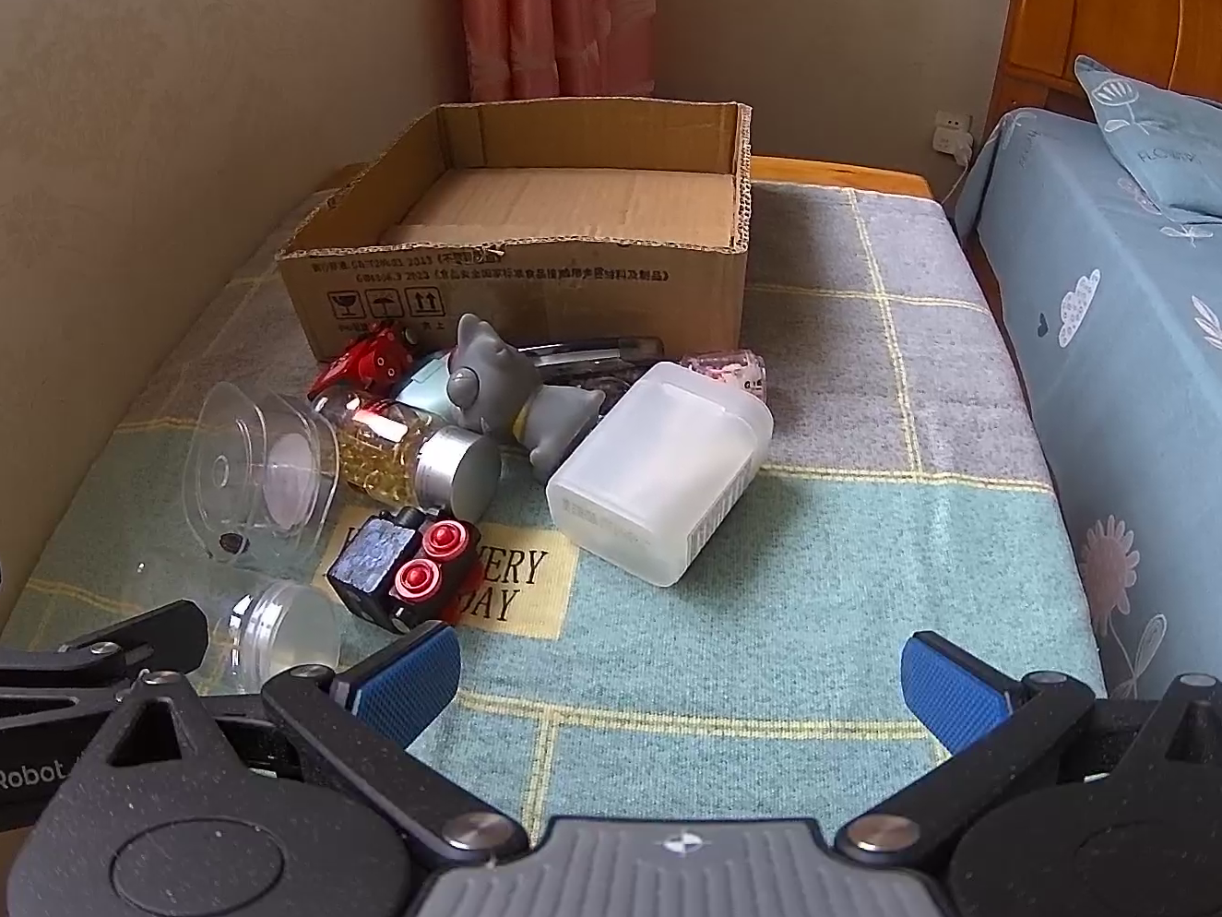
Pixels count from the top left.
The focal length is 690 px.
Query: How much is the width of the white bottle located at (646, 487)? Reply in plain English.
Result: 65 mm, roughly.
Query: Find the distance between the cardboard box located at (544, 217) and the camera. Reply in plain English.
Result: Roughly 447 mm from the viewpoint.
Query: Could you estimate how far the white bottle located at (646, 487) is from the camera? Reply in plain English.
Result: Looks like 261 mm.
